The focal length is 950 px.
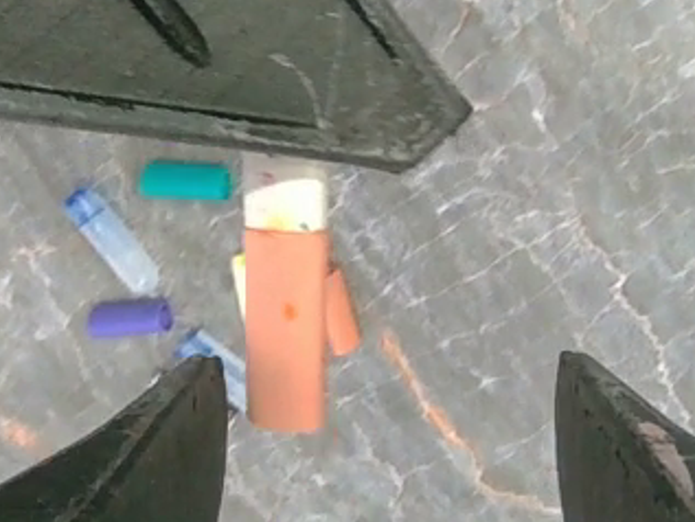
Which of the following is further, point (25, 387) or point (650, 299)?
point (25, 387)

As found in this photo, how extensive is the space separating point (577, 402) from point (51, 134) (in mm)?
267

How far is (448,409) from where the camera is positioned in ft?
1.15

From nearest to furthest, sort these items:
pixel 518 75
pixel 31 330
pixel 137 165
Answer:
pixel 518 75 < pixel 137 165 < pixel 31 330

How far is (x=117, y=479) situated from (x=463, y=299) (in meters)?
0.24

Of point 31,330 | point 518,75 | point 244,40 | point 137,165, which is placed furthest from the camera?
point 31,330

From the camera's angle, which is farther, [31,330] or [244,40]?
[31,330]

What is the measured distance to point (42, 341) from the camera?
382 mm

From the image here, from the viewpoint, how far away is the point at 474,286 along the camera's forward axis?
0.33m

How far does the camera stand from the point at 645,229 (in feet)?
1.01

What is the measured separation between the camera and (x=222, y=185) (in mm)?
329

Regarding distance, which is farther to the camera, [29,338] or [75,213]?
[29,338]

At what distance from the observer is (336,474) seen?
37.4cm

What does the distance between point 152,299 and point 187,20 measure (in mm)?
251

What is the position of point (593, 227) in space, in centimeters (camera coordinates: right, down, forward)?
(8.2, -1.1, 31.2)

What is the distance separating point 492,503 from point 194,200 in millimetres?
160

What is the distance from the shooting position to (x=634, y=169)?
301mm

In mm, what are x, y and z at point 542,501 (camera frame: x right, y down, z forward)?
(74, 91, 357)

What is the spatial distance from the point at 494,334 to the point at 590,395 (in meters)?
0.21

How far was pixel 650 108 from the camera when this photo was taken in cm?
29.3

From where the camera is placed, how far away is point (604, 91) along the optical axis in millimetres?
294

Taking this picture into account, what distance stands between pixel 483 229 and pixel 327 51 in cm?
19.8

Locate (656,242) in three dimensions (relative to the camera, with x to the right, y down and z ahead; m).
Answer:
(0.103, -0.006, 0.309)
